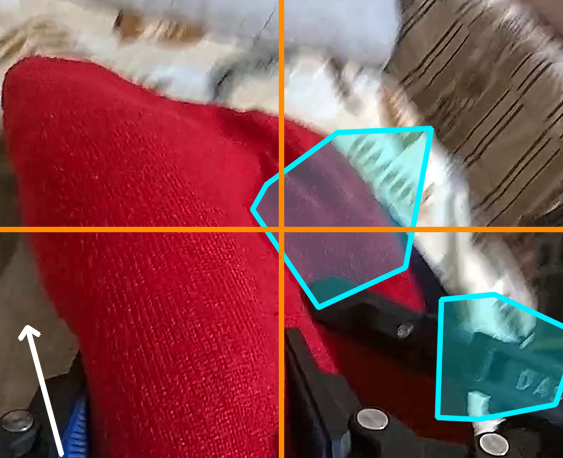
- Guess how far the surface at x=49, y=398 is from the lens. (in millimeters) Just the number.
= 77
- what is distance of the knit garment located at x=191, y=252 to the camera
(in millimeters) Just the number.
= 103
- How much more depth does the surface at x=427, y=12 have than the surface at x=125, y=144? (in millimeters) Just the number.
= 561
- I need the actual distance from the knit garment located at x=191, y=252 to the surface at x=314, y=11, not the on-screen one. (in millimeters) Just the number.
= 555
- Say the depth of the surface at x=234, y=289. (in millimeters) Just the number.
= 103
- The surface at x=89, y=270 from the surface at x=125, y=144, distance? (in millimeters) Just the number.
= 44
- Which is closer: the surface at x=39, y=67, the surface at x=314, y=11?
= surface at x=39, y=67
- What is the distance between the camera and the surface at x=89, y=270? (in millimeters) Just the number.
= 97
